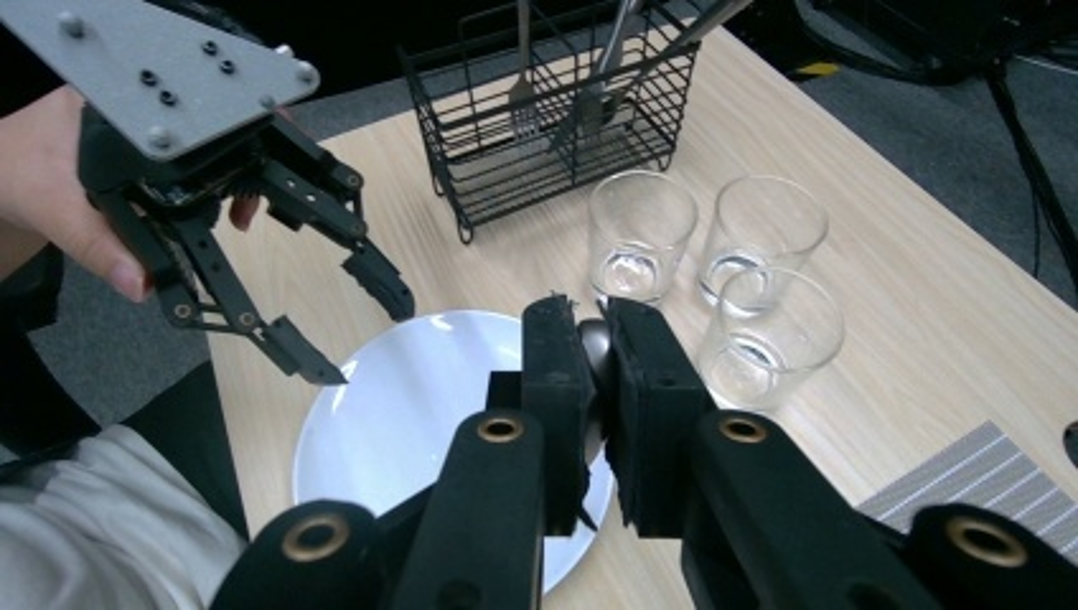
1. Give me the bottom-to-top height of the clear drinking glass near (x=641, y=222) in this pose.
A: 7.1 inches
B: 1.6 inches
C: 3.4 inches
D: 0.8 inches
C
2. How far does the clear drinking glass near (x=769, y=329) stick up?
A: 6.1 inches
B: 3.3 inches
B
